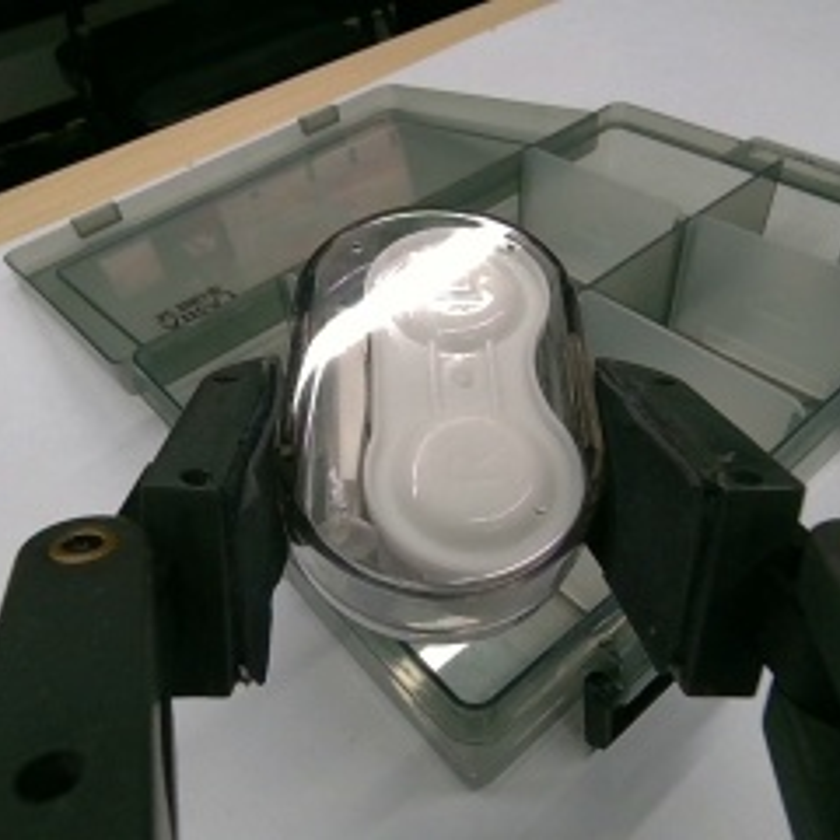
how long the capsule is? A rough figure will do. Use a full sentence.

Physically, the capsule is about 56mm in length.

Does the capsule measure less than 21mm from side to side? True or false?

False.

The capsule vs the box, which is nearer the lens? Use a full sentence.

In this photo, of the capsule and the box, the one closer to the camera is the capsule.

